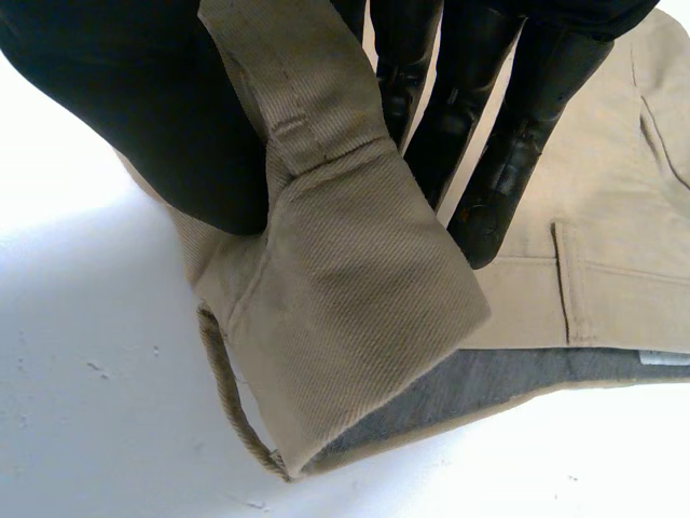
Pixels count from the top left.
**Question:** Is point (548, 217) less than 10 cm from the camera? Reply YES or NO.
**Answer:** NO

